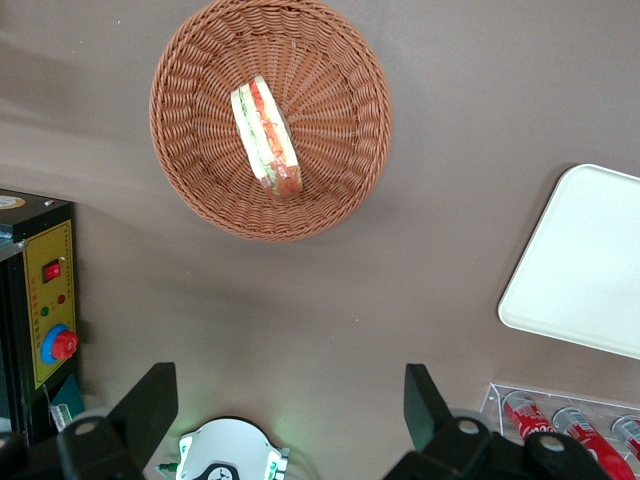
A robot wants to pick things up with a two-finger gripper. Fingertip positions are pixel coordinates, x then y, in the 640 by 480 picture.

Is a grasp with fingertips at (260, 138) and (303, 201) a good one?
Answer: No

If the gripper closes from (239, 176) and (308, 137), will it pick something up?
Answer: Yes

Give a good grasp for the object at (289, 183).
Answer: [[242, 168], [300, 138]]

